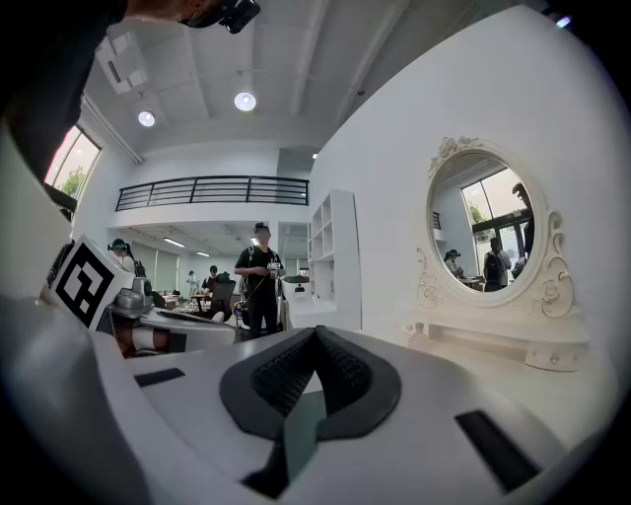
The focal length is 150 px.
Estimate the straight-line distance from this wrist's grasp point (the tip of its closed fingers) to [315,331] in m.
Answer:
0.008

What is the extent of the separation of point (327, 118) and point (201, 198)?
4.217 m

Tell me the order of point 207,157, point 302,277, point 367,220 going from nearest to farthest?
point 367,220 < point 302,277 < point 207,157

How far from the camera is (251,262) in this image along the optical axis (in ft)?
4.984

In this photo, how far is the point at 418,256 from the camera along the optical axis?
0.665 m

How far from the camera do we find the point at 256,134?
3.465 meters

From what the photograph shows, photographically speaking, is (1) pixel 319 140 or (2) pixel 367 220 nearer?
(2) pixel 367 220

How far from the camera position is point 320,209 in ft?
5.594

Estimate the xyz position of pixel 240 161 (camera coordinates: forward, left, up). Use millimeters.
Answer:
(3517, 2150, 2585)

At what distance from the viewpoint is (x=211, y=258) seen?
17.128ft

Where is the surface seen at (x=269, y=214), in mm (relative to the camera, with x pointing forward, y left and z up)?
(3169, 1050, 869)

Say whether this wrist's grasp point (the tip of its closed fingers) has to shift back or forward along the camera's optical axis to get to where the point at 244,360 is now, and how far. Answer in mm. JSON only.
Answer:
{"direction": "back", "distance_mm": 49}

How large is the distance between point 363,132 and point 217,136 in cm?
442.7

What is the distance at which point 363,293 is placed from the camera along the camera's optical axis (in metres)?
1.223

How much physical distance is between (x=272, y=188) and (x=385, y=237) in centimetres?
328.0

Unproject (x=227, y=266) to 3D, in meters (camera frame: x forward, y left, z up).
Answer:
(5.325, 3.512, -0.514)

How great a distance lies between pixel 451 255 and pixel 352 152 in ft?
4.635

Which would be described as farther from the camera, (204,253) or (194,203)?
(204,253)

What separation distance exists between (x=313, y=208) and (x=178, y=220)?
9.917 ft

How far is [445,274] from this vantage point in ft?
1.706

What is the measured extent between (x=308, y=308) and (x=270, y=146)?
4.606 metres

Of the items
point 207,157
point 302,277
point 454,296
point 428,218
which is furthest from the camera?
point 207,157

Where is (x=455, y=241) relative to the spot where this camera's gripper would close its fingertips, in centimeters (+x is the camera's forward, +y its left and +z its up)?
(39.2, -59.1, 10.6)

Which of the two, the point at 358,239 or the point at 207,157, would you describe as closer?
the point at 358,239

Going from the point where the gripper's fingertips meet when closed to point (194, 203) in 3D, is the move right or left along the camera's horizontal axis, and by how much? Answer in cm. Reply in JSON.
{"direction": "left", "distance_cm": 274.6}

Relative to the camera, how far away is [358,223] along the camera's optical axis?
1.319m

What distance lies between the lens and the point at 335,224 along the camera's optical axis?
51.54 inches
